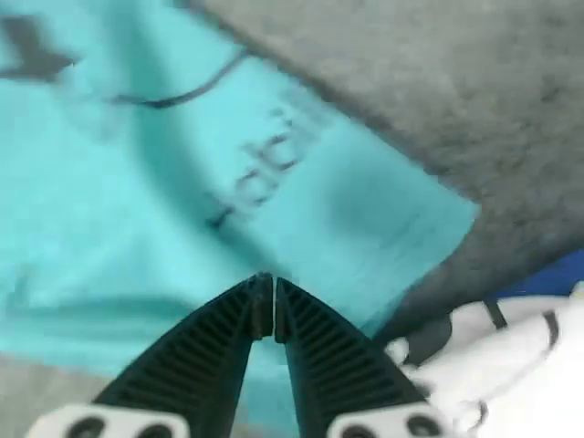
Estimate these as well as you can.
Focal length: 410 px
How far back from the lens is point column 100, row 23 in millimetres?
About 136 millimeters.
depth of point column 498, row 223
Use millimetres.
Point column 498, row 223 sits about 165 millimeters away.
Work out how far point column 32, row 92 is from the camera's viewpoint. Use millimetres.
About 144 millimeters.
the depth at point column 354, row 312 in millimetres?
That's 179 millimeters.
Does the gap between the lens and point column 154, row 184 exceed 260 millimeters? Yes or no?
No.
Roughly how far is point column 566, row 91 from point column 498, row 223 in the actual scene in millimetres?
It's about 53 millimeters.
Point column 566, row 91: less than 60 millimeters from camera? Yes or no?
No.
